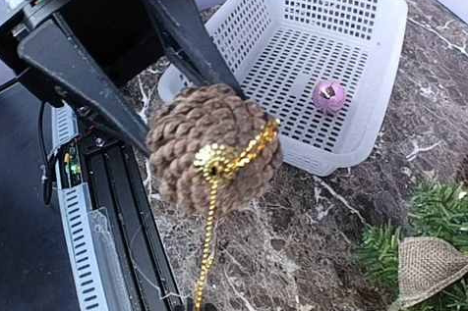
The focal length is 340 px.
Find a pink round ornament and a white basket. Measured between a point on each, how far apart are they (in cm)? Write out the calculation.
Pink round ornament: at (329, 94), depth: about 42.4 cm
White basket: at (294, 28), depth: about 56.8 cm
Difference across the image: about 14.4 cm
Depth difference = 56.8 - 42.4 = 14.4 cm
Total distance = sqrt(difference across the image^2 + depth difference^2) = sqrt(14.4^2 + 14.4^2) = 20.4 cm
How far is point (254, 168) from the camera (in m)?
0.101
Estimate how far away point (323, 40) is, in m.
0.539
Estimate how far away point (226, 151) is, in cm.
9.7
